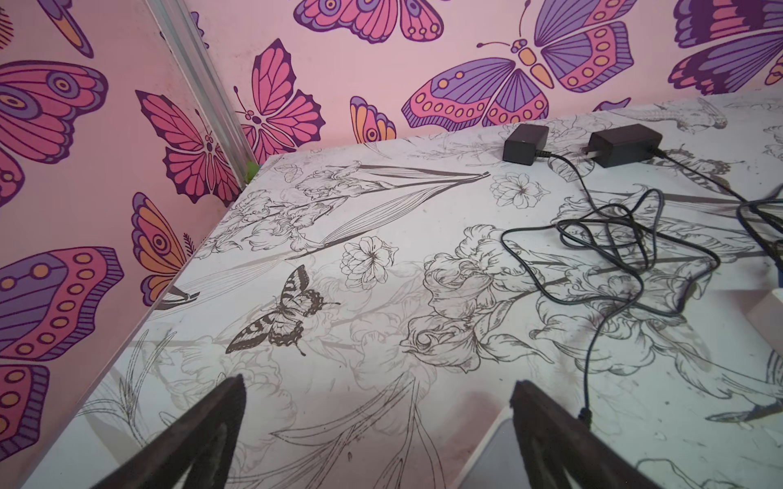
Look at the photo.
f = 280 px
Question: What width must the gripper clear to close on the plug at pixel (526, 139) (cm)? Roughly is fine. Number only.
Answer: 4

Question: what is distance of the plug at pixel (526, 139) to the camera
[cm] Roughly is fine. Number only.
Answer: 32

